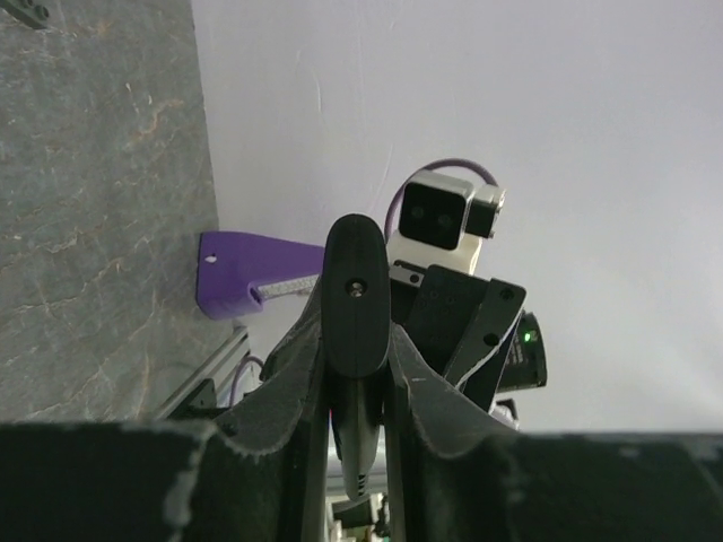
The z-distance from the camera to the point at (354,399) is 109 millimeters.
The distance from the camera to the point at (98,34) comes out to 438 millimeters.
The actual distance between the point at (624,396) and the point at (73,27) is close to 925 millimeters.
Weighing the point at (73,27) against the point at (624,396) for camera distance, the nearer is the point at (73,27).
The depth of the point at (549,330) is 822 millimeters.
